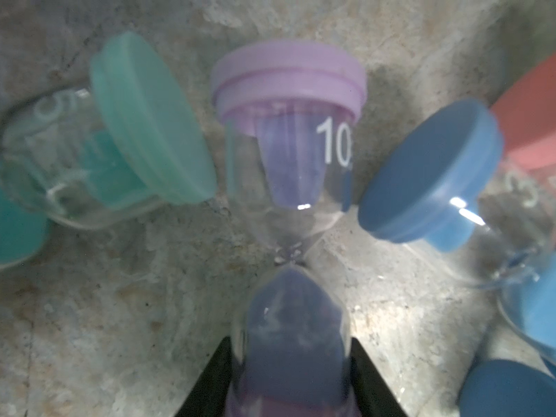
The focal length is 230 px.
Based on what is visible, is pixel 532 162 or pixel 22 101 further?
pixel 22 101

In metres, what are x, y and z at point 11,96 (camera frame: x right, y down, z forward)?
(-0.105, -0.042, 0.097)

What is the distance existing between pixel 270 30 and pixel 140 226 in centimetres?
9.1

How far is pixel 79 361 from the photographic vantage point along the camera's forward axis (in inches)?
4.07

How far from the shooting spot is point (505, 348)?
100mm

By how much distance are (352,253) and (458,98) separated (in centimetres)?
7.3

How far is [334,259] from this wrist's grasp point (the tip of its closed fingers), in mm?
38

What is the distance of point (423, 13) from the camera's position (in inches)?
3.61

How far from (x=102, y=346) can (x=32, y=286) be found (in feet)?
0.123

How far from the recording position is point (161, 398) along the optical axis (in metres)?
0.104

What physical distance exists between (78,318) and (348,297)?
11.6 cm

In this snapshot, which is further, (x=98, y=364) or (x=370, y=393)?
(x=98, y=364)

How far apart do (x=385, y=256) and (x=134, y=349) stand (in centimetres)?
11.5

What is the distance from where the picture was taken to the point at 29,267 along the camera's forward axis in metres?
0.101

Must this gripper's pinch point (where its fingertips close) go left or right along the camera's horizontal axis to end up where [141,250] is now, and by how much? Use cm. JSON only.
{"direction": "left", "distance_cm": 6.1}

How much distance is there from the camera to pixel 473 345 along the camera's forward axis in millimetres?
100

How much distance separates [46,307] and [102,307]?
0.023 m

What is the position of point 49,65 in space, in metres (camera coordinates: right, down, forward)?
(-0.089, -0.053, 0.096)

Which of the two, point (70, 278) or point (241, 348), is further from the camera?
point (70, 278)

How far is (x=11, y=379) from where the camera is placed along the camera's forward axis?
10.4 centimetres

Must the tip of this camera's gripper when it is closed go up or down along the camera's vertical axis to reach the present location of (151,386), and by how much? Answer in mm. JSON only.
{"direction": "down", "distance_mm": 22}

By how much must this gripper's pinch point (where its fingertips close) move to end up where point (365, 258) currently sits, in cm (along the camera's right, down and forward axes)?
(3.4, -3.2, 0.5)

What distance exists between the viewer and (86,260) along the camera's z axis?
101 millimetres

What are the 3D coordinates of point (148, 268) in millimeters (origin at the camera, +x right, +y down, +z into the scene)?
(-54, 24, 101)

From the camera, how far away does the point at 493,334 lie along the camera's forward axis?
0.329 feet
